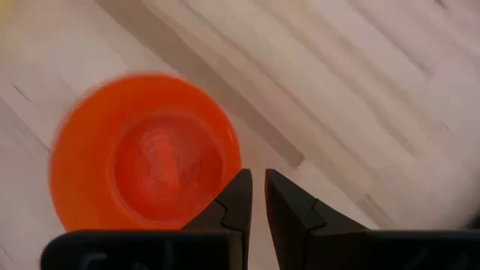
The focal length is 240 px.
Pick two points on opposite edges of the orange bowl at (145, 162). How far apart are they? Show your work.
True size: about 12.3 cm
Opposite edges: (52, 153), (239, 151)
Size in pixels = sqrt((239 - 52)^2 + (153 - 151)^2) = 187 px
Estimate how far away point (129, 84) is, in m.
0.17
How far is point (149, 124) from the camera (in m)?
0.19
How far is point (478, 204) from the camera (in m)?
0.19
